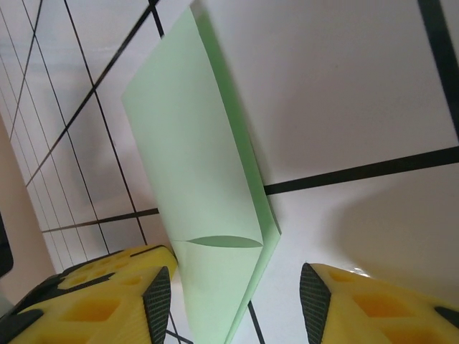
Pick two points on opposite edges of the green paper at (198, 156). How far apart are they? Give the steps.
Actual span ≈ 14.4 cm
Edges: (163, 39), (244, 311)
Span in pixels = √((244 - 163)² + (311 - 39)²) = 284 px
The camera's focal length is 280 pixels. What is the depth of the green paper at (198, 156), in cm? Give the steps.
Distance from the camera = focal length × actual span / span in pixels = 280 × 14.4 / 284 = 14.2 cm
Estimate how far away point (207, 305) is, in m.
0.170
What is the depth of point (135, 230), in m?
0.224
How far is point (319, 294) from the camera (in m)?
0.076
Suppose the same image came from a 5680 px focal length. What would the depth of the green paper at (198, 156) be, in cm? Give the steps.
Distance from the camera = focal length × actual span / span in pixels = 5680 × 14.4 / 284 = 288.0 cm
